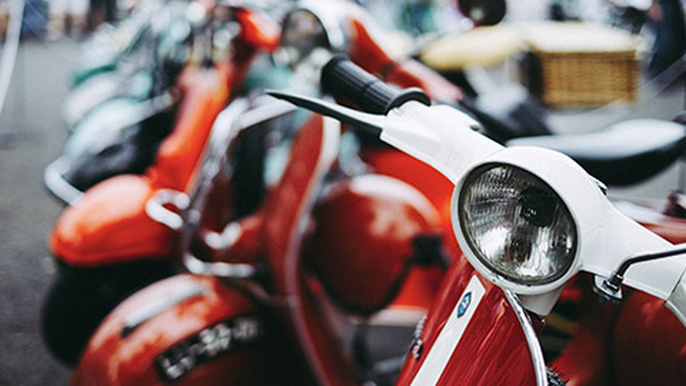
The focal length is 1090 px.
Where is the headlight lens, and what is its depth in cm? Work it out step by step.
Pixel: (516, 225)
Edge pixels: (470, 173), (563, 273)
Size in pixels = √((563 - 470)² + (273 - 173)²) = 137 px
Physical size ≈ 12.7 cm
Depth = focal length × physical size / size in pixels = 1090 × 12.7 / 137 = 101.0 cm
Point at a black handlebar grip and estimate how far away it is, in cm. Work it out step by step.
Pixel: (365, 87)
Edge pixels: (322, 72), (428, 105)
Size in pixels = √((428 - 322)² + (105 - 72)²) = 111 px
Physical size ≈ 11.9 cm
Depth = focal length × physical size / size in pixels = 1090 × 11.9 / 111 = 116.9 cm
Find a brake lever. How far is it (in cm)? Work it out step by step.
Pixel: (333, 110)
Edge pixels: (266, 90), (382, 126)
Size in pixels = √((382 - 266)² + (126 - 90)²) = 121 px
Physical size ≈ 12.3 cm
Depth = focal length × physical size / size in pixels = 1090 × 12.3 / 121 = 110.8 cm
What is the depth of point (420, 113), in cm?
110.5
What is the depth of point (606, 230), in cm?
98.0
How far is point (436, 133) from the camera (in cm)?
108.2
